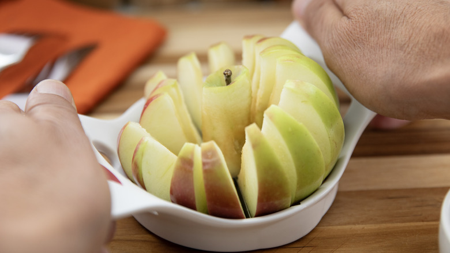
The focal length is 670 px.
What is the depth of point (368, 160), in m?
0.361
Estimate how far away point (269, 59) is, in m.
0.321
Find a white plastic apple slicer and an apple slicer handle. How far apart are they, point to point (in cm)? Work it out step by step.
White plastic apple slicer: pixel (211, 225), depth ≈ 27.7 cm
Apple slicer handle: pixel (117, 178), depth ≈ 29.1 cm
Difference in the image plane ≈ 4.5 cm
Depth difference = 29.1 - 27.7 = 1.4 cm
Total distance = √(difference in the image plane² + depth difference²) = √(4.5² + 1.4²) = 4.7 cm
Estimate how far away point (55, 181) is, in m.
0.238
